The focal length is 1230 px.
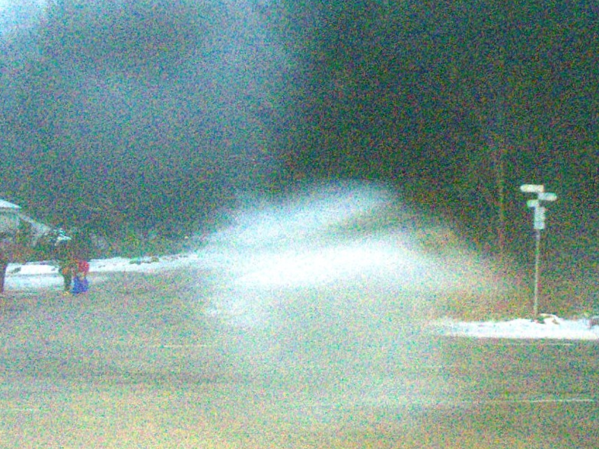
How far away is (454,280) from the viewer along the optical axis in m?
28.1

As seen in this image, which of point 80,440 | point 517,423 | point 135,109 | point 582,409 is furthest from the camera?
point 135,109

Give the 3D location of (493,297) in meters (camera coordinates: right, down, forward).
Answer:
(4.29, 1.55, 27.52)

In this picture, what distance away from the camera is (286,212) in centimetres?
4153

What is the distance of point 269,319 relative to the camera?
2897 centimetres

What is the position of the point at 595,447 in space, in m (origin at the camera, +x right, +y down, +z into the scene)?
(2.25, 1.63, 9.51)

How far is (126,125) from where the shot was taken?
7106 cm

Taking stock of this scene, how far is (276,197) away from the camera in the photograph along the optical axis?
43.3m

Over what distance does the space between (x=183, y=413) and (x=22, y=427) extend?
5.05ft

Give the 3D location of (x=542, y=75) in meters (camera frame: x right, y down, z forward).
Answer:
(7.46, -4.36, 38.50)

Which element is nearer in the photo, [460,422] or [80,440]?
[80,440]

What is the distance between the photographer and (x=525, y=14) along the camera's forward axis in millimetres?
38904

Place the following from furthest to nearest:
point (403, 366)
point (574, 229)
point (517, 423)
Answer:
point (574, 229), point (403, 366), point (517, 423)

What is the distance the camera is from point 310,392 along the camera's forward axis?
1286 cm

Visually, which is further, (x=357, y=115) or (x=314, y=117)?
(x=314, y=117)

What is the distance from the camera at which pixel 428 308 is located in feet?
90.2

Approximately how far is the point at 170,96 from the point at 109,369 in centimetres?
5766

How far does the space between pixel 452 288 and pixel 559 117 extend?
15.2 metres

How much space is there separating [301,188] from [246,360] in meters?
24.8

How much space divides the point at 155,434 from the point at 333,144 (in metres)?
30.7

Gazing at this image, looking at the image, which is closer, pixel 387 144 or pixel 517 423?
pixel 517 423

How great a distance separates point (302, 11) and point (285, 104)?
308cm

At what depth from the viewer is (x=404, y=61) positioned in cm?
3878
